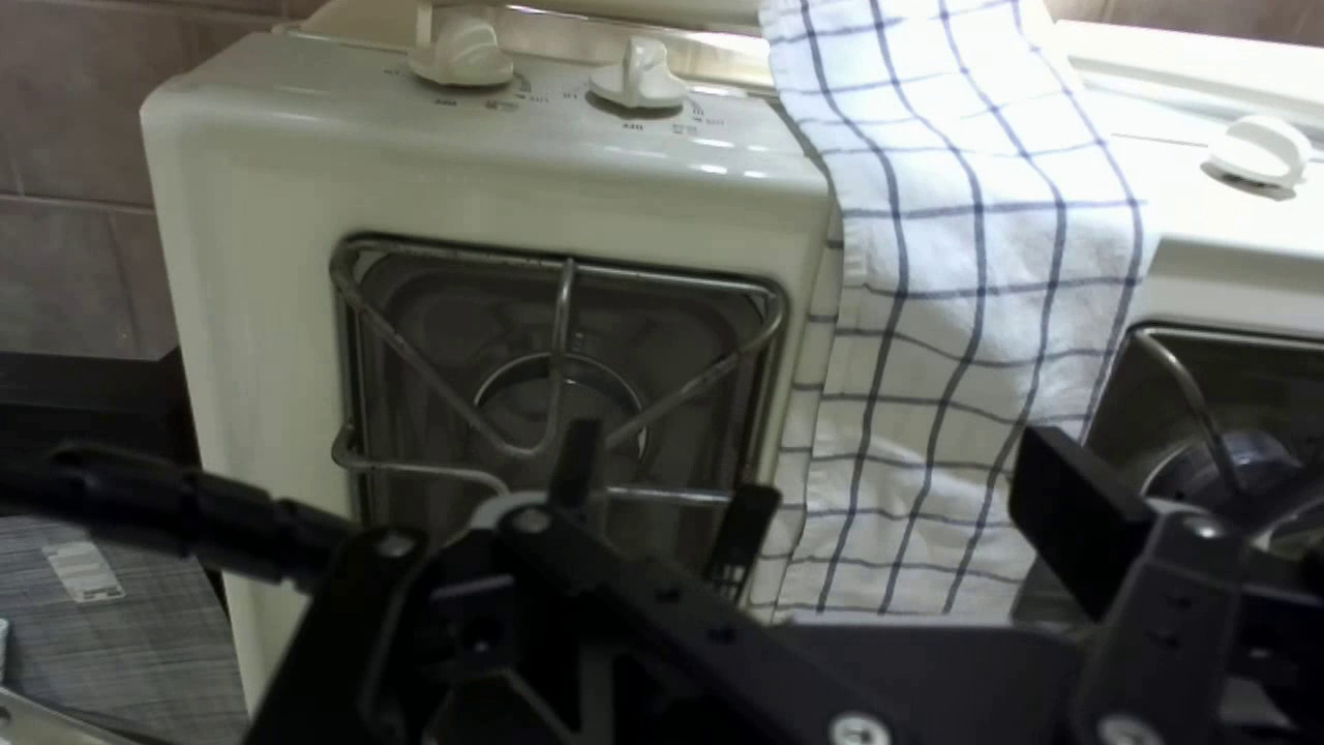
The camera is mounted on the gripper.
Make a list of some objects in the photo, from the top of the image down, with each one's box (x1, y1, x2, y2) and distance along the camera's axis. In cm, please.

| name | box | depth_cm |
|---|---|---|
| white checkered towel | [750, 0, 1156, 618] | 34.6 |
| metal burner grate | [330, 236, 786, 507] | 34.5 |

